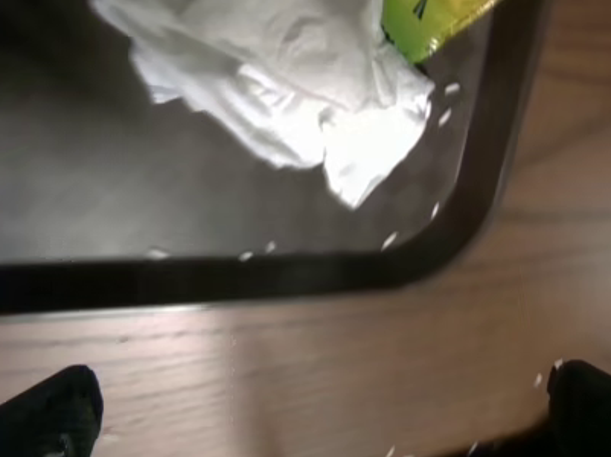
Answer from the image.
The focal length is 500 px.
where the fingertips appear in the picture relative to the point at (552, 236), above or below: Below.
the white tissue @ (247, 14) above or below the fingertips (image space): Above.
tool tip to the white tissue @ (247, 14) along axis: 8.0 cm.
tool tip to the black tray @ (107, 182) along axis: 8.1 cm.
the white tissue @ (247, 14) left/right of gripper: Left.
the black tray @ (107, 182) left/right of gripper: Left.
